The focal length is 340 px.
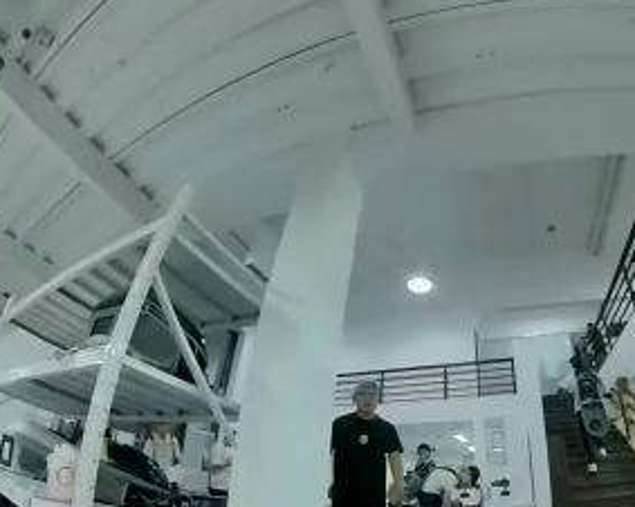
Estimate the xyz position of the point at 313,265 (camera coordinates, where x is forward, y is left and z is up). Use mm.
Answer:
(1390, 18, -47)

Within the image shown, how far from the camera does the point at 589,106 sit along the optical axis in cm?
132.9

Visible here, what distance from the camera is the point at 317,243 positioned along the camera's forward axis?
4.799 ft

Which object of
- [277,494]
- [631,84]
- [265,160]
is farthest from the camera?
[265,160]

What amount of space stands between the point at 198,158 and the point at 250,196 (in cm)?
41.8

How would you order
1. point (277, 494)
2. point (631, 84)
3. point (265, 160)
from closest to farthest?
1. point (277, 494)
2. point (631, 84)
3. point (265, 160)

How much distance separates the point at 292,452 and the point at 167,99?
1.960m

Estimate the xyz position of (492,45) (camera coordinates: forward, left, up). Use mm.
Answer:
(1392, -709, 1012)

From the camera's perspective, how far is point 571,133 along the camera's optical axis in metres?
1.344

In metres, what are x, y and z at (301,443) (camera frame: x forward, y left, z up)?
(1.029, 0.084, -0.607)

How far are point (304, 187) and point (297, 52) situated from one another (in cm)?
66.1

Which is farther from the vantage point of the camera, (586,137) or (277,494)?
(586,137)

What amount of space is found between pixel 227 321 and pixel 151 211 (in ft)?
4.708

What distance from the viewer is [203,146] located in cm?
223.7

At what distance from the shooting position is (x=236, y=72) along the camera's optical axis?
182.8 cm

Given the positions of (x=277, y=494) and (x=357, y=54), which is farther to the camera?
(x=357, y=54)

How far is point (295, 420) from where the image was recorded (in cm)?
105.1

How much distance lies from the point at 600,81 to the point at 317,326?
177.4 cm

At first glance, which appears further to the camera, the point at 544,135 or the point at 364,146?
the point at 364,146

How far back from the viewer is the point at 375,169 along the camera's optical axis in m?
1.798

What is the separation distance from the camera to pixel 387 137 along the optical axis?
1805 mm

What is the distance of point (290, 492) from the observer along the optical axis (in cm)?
92.0

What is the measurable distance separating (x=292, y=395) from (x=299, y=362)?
12.0 cm
